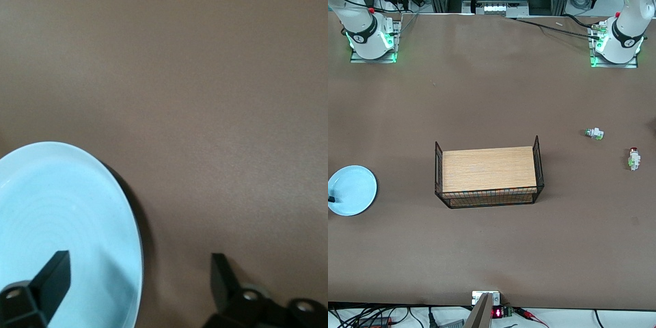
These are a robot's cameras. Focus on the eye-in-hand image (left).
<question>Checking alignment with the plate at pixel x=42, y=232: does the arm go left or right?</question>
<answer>Left</answer>
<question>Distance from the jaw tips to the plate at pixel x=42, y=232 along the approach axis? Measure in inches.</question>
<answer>1.7 inches</answer>
